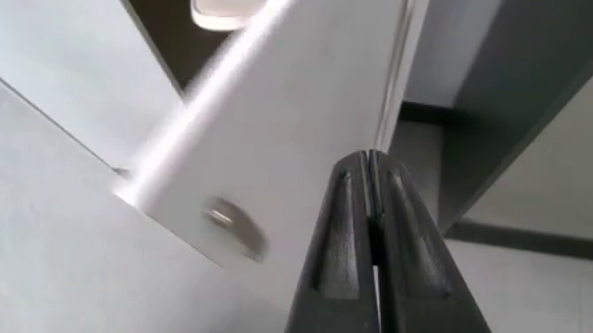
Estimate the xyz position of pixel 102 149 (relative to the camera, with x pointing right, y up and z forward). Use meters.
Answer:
(-0.372, 0.032, 0.878)

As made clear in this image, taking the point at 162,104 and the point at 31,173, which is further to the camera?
the point at 31,173

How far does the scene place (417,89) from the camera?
1.013 meters

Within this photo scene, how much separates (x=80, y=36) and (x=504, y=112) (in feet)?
1.825

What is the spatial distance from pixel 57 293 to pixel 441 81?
1.029 meters

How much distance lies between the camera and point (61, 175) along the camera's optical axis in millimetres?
1174

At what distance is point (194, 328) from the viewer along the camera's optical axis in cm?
101.0

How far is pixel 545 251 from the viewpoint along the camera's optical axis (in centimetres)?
94.9

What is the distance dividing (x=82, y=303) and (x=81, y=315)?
0.027 metres

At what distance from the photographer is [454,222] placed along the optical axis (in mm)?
861

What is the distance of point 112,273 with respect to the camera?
1.073 meters

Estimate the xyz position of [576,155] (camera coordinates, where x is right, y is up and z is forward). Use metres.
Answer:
(0.365, 0.015, 0.533)

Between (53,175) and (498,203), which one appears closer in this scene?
(498,203)

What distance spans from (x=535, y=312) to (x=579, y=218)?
13.08 inches

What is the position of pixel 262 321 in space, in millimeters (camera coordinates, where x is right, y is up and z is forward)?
(-79, -361, 1002)

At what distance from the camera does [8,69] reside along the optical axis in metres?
0.640

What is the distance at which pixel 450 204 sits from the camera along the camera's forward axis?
0.875 metres

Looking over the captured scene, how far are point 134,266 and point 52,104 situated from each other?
19.08 inches

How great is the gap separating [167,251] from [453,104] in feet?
2.556

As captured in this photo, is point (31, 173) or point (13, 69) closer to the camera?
point (13, 69)

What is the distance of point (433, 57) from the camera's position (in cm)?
90.3
